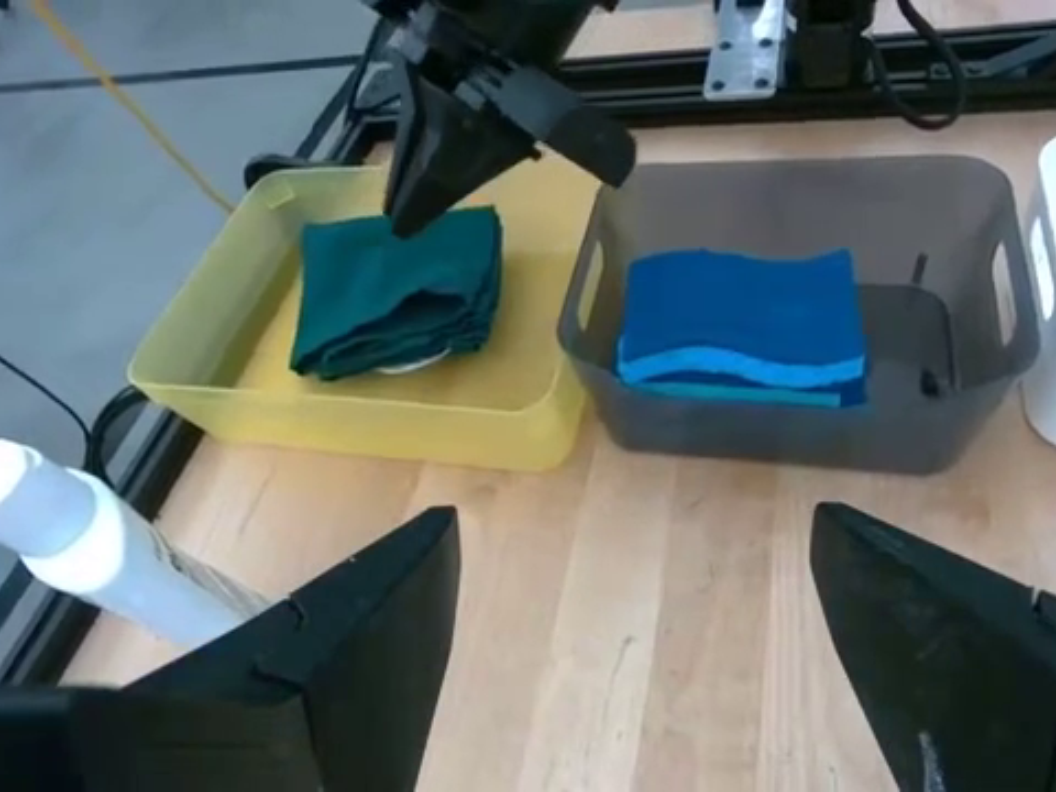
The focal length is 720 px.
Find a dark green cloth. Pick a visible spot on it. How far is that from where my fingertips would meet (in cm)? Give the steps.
Where the fingertips would meet: at (630, 527), depth ≈ 11.0 cm
Dark green cloth: at (399, 298), depth ≈ 42.7 cm
Forward = object depth − fingertip depth = 42.7 − 11.0 = 31.7 cm
Right of the fingertips ≈ -10.9 cm
Down from the fingertips ≈ -8.2 cm
Distance = √(forward² + right² + down²) = √(31.7² + (-10.9)² + (-8.2)²) = 34.5 cm
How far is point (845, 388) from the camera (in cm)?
30.7
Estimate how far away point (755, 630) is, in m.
0.311
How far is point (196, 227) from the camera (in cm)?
220.3
